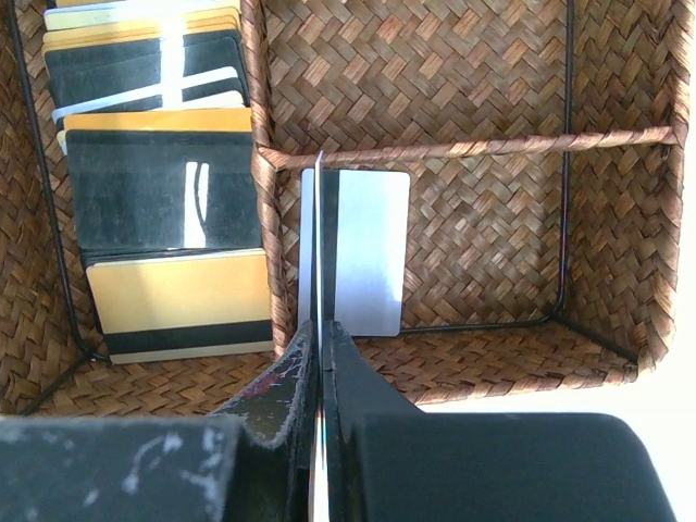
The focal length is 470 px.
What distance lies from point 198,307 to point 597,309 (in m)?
0.191

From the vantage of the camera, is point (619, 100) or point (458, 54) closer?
point (619, 100)

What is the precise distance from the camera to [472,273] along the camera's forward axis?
25.5 cm

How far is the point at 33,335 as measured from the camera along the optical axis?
0.190 meters

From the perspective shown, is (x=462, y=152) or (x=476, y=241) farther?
(x=476, y=241)

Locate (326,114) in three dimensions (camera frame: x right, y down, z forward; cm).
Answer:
(-1.1, -7.2, 23.1)

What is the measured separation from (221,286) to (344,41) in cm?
13.2

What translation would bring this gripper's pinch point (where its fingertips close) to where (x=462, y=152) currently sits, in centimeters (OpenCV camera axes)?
(4.6, -5.8, 1.3)

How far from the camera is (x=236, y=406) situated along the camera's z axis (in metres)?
0.081

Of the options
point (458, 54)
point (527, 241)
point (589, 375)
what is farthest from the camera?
point (527, 241)

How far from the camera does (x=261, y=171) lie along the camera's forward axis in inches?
6.14

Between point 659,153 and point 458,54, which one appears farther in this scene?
point 458,54

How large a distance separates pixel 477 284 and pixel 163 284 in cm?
16.2

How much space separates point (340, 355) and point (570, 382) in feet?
0.388

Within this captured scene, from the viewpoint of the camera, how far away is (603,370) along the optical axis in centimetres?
19.0

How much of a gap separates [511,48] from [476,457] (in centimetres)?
24.6

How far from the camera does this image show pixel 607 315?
216 mm

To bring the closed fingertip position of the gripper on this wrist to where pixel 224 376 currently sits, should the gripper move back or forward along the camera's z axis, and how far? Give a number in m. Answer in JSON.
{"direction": "forward", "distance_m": 0.065}

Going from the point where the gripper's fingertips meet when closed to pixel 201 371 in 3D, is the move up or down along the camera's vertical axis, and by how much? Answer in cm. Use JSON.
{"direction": "down", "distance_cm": 3.0}

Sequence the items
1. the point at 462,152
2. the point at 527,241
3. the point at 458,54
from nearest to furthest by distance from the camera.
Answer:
the point at 462,152, the point at 458,54, the point at 527,241

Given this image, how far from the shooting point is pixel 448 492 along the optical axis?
31 millimetres

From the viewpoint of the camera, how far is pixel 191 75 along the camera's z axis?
0.209m

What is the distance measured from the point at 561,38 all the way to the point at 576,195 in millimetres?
78

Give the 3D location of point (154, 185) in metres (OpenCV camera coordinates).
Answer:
(-0.089, -0.035, 0.214)

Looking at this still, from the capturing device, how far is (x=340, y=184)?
235 millimetres

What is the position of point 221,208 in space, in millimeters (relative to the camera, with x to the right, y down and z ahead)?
(-59, -25, 219)

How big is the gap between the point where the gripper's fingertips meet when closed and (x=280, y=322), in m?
0.026
